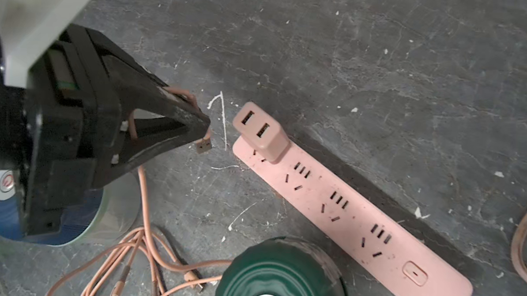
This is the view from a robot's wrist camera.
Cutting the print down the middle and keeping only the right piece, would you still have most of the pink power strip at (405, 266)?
Yes
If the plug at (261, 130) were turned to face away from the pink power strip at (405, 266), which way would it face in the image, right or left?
Left
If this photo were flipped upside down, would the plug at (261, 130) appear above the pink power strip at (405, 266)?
No
